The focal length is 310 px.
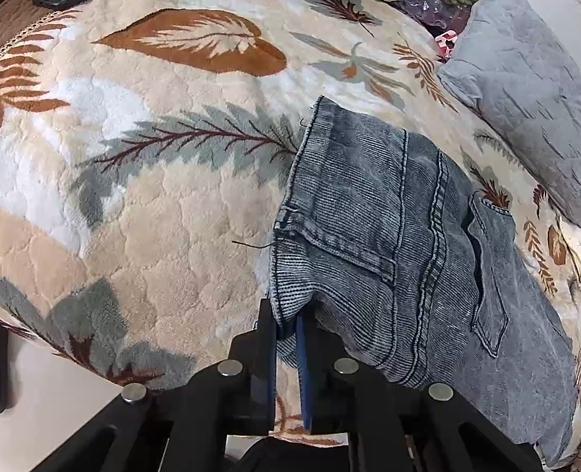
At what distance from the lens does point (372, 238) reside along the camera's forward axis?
0.15 metres

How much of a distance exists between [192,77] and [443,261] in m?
0.21

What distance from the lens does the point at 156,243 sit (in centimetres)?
15.3

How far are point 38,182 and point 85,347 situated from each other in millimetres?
97

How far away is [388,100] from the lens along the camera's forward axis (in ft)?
1.00

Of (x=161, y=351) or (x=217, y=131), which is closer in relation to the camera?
(x=161, y=351)

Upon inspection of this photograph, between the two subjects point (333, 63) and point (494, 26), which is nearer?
point (333, 63)

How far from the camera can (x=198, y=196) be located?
0.17 metres

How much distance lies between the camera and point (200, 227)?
0.17m

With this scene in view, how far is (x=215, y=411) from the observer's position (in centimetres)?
6.2

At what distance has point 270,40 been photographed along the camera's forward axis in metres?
0.27

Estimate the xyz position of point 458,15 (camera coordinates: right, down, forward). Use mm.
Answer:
(420, -535, 525)

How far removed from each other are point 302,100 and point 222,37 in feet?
0.31

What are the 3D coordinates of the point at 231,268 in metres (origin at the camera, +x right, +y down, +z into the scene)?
(-0.032, 0.018, 0.166)

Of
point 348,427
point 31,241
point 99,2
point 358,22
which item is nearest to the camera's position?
point 348,427

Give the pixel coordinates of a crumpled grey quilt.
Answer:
(533, 98)

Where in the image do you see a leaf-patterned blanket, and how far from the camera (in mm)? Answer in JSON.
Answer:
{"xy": [131, 209], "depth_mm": 150}

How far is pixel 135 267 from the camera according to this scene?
14.6 cm

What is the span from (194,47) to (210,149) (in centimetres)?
10.7
